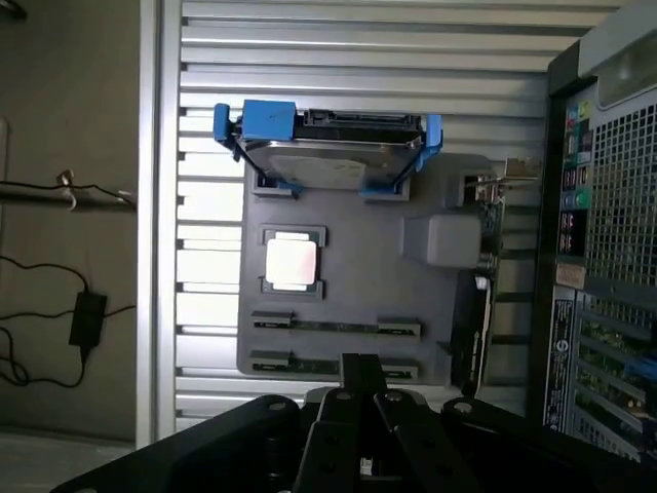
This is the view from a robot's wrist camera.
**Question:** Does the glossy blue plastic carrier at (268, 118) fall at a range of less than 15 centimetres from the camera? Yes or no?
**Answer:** No

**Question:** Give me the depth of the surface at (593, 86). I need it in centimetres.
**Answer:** 30.1 centimetres

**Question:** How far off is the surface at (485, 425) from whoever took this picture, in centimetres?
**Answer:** 9.5 centimetres

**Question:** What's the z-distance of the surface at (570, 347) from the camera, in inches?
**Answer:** 13.6 inches

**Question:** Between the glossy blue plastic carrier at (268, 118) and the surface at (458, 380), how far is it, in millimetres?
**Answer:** 232 millimetres

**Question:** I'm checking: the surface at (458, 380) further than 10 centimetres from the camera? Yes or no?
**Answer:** Yes

